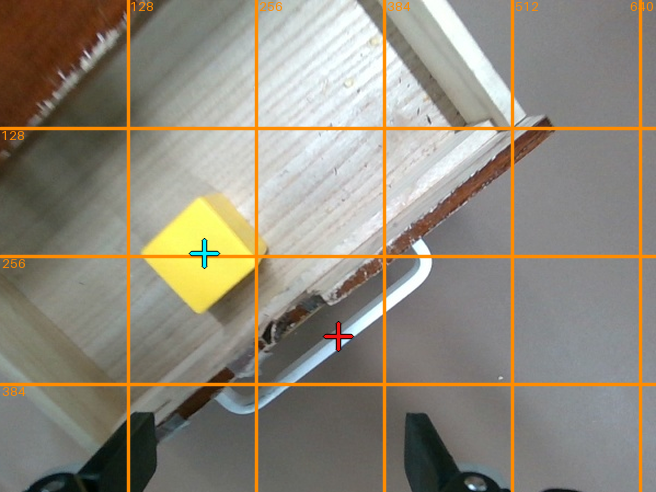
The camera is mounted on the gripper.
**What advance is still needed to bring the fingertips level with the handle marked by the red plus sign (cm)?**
10.7

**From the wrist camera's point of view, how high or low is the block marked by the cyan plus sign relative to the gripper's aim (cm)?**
6.3 up

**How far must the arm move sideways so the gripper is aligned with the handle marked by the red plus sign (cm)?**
2.9 right

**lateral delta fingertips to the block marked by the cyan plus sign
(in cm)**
4.8 left

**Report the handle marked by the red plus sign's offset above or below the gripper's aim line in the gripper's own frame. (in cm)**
0.9 up

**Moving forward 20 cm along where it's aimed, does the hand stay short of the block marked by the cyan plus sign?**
No

